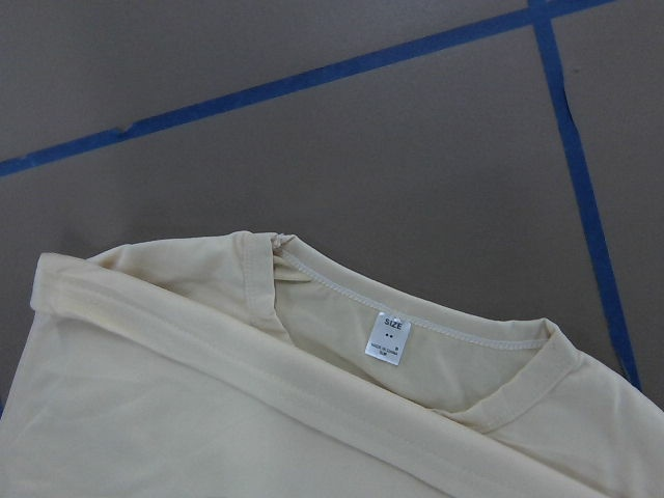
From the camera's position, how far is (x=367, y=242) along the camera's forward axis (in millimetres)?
286

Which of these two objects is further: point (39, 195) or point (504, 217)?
point (39, 195)

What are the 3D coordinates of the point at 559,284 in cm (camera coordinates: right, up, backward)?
(12.8, -2.1, -27.1)

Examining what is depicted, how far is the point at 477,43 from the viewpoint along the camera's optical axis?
0.916 feet

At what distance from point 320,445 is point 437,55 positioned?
0.241 meters

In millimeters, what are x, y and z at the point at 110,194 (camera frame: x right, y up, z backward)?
(-141, 34, -304)

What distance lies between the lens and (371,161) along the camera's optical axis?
0.941ft

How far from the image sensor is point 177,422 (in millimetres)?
294

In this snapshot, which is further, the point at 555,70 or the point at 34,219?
the point at 34,219

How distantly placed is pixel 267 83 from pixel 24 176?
17.1 centimetres

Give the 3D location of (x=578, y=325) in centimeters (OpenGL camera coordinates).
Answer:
(13.8, -4.4, -26.9)

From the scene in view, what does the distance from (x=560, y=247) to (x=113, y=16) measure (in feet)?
1.016

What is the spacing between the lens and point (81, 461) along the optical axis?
304mm

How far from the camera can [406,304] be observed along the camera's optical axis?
282mm

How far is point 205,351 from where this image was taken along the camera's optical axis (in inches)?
11.49

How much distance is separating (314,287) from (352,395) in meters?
0.067

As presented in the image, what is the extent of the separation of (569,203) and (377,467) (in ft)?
0.617

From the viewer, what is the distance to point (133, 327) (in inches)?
11.69

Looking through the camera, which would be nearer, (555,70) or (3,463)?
(555,70)

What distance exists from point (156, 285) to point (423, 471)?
7.62 inches

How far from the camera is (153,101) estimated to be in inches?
11.90
